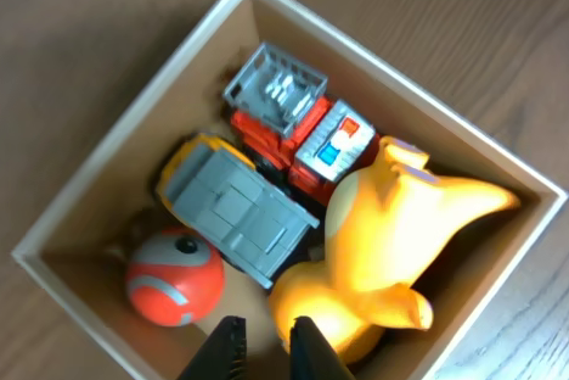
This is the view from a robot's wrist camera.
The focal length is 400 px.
[request] Give the depth of the red ball relative to the camera. Give it in inches. Leave out the unit.
[reply] 8.6
[request] Give the depth of the yellow duck toy relative to the camera. Give it in inches. Leave out the unit.
[reply] 7.5
[request] Can you estimate how wide the red ball actually is? Give it in inches. Leave out the unit.
[reply] 2.1
[request] Q: distance between the yellow duck toy at (398, 210) and the red ball at (176, 264)? Give it in inches. Leave out the unit.
[reply] 4.7
